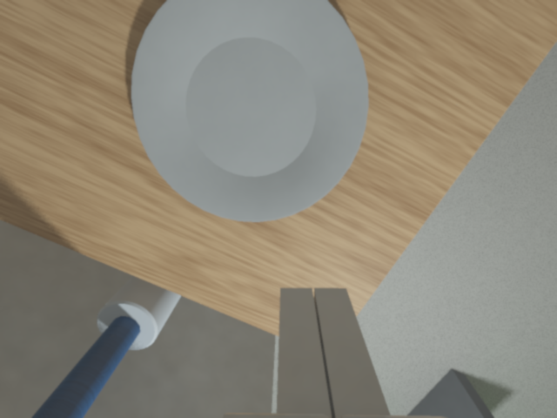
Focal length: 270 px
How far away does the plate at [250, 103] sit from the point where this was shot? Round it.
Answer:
Around 12 in
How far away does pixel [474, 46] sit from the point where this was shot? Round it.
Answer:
Around 11 in
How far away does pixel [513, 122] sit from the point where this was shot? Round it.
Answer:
Around 45 in
